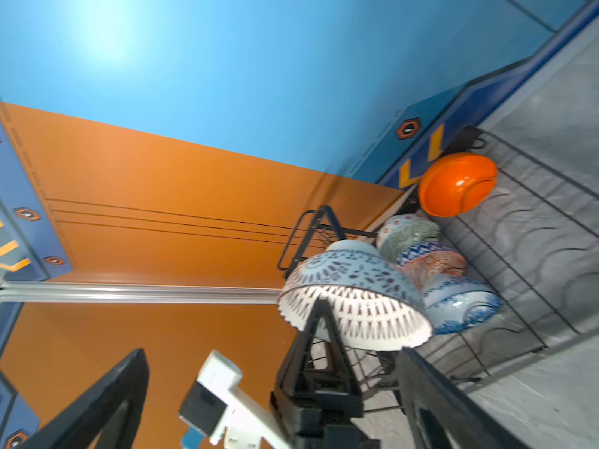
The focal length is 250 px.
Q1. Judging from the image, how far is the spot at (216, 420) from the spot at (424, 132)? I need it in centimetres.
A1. 53.2 cm

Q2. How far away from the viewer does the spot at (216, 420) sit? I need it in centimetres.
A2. 18.7 cm

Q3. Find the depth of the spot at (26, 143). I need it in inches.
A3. 13.9 in

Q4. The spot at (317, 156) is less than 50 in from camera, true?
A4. Yes

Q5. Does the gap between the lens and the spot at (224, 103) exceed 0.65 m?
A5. No

